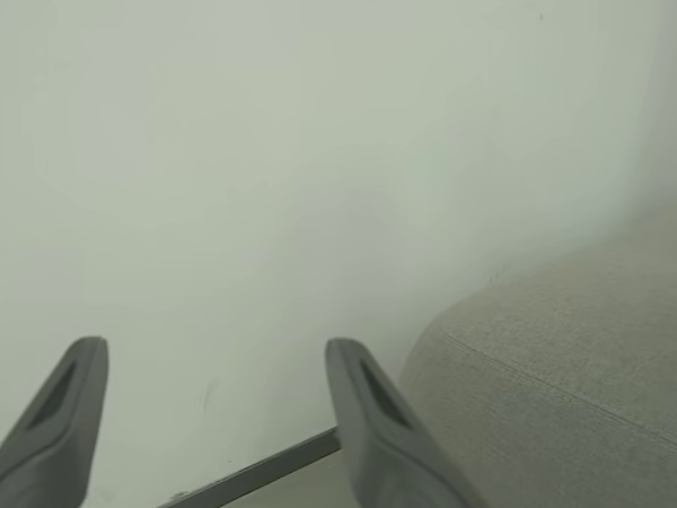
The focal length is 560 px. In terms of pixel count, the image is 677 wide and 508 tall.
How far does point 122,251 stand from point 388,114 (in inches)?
16.13

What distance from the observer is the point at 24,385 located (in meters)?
0.59

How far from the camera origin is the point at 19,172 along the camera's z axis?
1.750 ft

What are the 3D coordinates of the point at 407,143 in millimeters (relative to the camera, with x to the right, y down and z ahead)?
(95, -154, 836)

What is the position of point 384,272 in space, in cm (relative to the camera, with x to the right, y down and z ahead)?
(6.7, 3.2, 88.3)

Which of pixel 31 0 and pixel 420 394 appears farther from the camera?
pixel 420 394

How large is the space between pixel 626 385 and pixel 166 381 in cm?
50.8

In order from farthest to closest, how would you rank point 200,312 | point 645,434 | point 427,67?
1. point 427,67
2. point 200,312
3. point 645,434

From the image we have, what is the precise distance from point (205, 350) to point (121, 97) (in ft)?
1.13

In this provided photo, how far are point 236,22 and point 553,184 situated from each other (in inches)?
26.02

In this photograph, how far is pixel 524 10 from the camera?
34.99 inches

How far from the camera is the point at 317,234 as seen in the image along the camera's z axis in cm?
78.7

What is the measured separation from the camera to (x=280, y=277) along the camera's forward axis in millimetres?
769

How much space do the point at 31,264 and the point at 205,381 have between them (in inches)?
11.44

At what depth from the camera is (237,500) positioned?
2.705 feet

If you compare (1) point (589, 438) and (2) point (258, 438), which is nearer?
(1) point (589, 438)

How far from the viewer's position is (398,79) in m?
0.79

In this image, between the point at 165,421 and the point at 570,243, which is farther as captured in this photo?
the point at 570,243

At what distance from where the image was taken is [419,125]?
2.750ft

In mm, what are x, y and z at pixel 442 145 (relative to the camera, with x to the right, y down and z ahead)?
(150, -159, 878)

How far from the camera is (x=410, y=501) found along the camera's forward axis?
0.244 ft

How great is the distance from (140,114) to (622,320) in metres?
0.51

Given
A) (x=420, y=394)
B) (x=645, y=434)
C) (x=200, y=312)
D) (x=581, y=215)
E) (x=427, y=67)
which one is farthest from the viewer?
(x=581, y=215)
